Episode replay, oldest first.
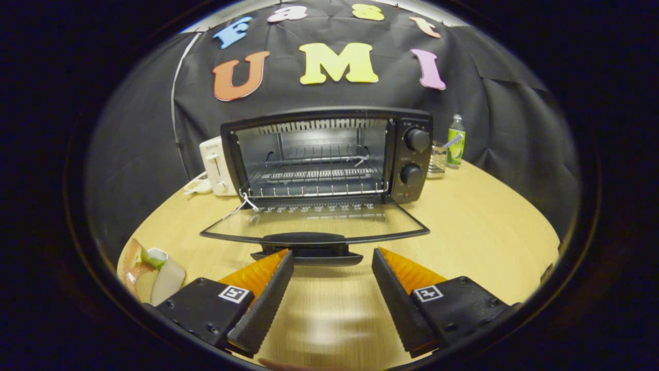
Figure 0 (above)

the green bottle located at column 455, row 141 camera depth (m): 0.352
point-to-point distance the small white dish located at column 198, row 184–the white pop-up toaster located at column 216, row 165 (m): 0.208
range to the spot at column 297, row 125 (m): 0.216
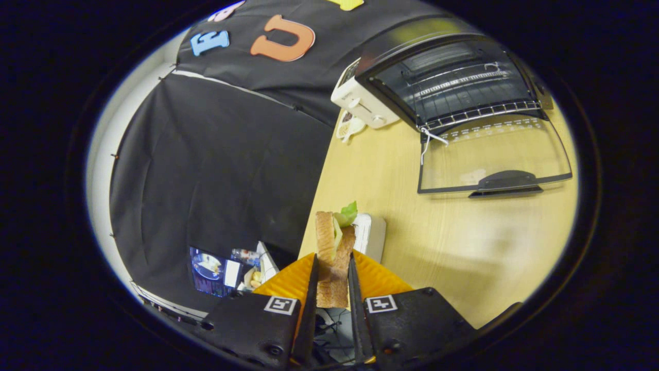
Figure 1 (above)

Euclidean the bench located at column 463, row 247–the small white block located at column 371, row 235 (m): 0.154
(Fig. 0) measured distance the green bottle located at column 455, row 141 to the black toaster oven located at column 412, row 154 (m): 0.270
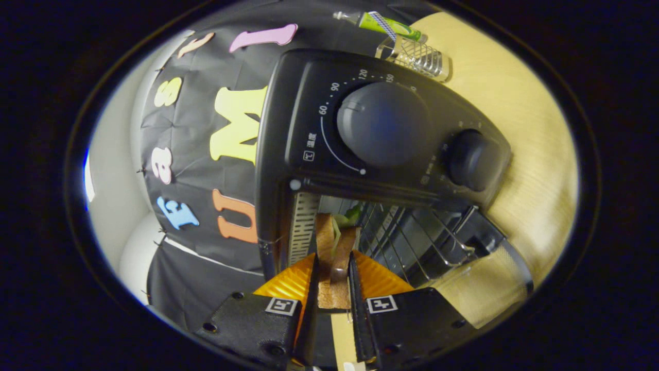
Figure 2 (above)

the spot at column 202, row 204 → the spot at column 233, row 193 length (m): 0.253
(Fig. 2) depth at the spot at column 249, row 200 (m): 0.626
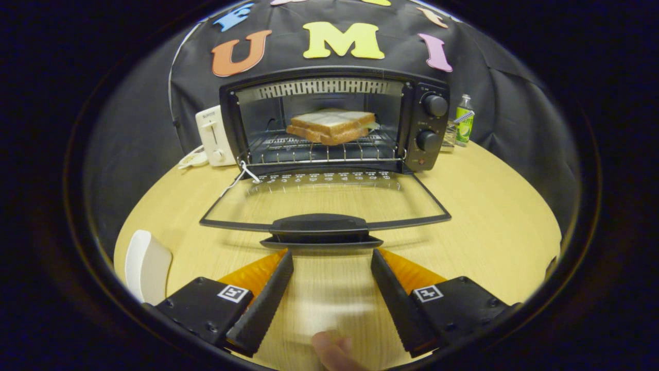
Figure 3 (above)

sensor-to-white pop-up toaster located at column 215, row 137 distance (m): 0.282
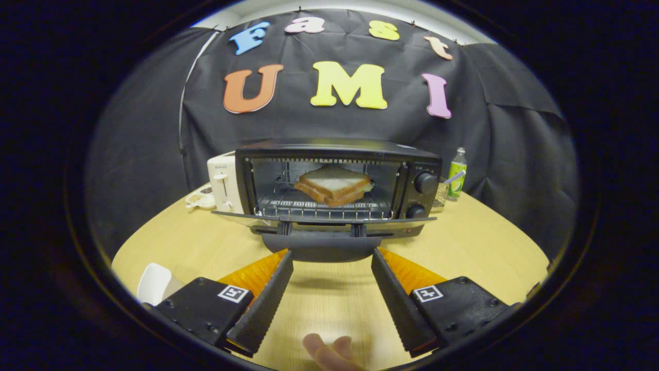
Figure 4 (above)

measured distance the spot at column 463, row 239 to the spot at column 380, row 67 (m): 0.899
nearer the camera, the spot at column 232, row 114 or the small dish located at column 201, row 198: small dish located at column 201, row 198
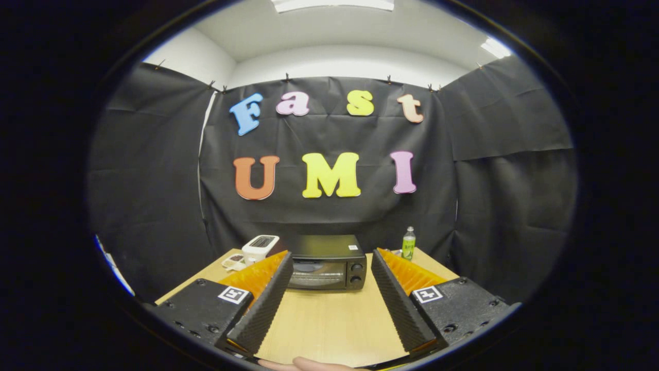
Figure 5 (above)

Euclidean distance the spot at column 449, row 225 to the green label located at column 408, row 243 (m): 0.582
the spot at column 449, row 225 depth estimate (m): 1.020
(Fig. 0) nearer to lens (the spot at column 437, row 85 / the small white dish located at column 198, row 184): small white dish located at column 198, row 184
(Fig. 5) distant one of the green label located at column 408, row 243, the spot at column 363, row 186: spot at column 363, row 186
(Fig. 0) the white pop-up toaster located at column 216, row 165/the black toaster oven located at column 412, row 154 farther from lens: white pop-up toaster
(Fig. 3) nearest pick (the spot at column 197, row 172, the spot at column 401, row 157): spot at column 401, row 157
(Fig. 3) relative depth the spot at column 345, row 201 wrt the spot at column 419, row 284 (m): 0.154
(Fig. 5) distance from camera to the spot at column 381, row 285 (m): 0.108
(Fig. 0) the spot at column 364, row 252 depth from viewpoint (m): 0.216
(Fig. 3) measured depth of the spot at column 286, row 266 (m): 0.119
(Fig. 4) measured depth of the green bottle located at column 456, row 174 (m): 0.426
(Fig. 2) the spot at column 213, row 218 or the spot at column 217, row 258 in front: spot at column 213, row 218
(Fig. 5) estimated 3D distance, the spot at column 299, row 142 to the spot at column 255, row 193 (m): 0.478
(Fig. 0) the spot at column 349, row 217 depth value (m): 0.287
